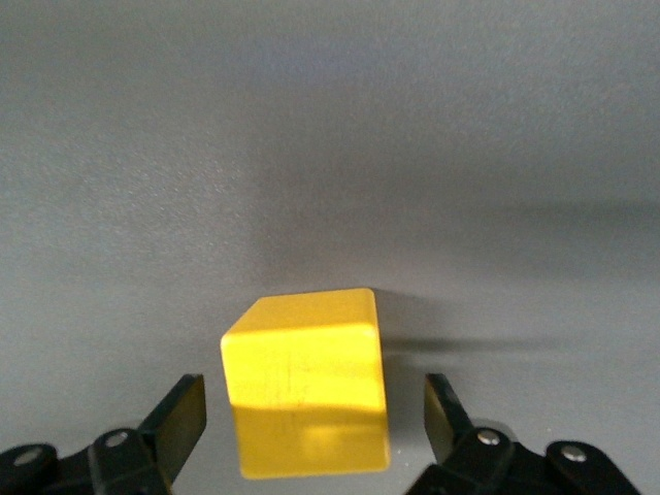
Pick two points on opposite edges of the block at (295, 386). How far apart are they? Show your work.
Physical size ≈ 4.7 cm
Edges: (228, 393), (384, 378)
Size in the image = √((384 − 228)² + (393 − 378)²) = 157 px
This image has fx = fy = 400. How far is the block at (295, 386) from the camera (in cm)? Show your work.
Distance from the camera = focal length × physical size / size in the image = 400 × 4.7 / 157 = 12.0 cm
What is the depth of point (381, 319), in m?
0.170
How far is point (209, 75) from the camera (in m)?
0.161
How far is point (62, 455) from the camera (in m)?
0.186
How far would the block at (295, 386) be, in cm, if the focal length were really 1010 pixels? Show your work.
Distance from the camera = focal length × physical size / size in the image = 1010 × 4.7 / 157 = 30.2 cm
